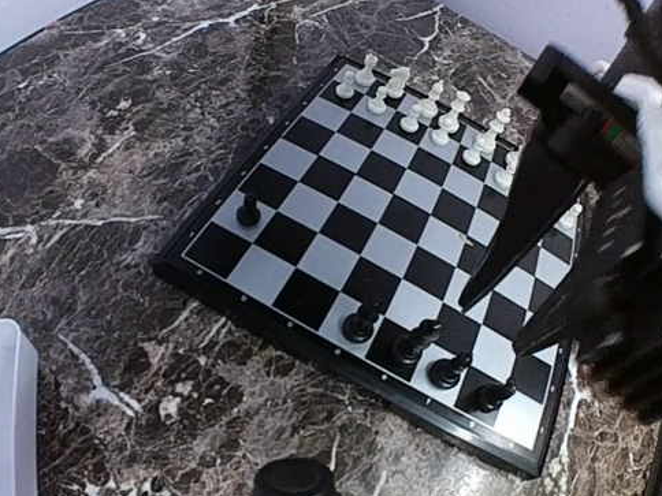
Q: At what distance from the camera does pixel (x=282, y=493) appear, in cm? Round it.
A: 8
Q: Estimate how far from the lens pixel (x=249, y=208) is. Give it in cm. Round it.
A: 30
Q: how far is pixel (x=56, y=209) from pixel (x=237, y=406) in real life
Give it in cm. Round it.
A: 19
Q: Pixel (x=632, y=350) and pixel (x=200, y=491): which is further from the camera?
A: pixel (x=200, y=491)
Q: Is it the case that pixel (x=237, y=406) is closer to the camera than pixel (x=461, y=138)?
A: Yes
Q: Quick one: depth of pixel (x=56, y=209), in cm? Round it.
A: 29
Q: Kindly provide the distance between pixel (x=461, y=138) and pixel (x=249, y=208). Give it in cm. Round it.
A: 21
